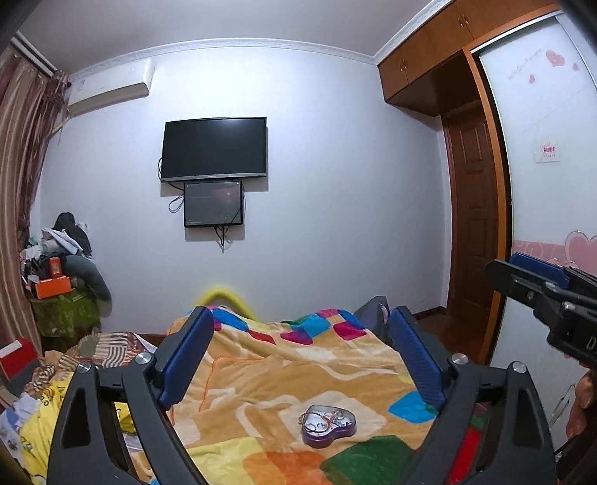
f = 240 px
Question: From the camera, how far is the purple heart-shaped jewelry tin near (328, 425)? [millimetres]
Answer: roughly 344 mm

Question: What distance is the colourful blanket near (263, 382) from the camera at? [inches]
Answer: roughly 19.4 in

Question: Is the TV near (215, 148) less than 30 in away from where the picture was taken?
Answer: no

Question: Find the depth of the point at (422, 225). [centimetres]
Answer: roughly 196.5 cm

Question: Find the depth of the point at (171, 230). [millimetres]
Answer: roughly 1474 mm

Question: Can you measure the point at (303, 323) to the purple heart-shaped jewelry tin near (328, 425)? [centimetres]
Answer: roughly 65.1 cm

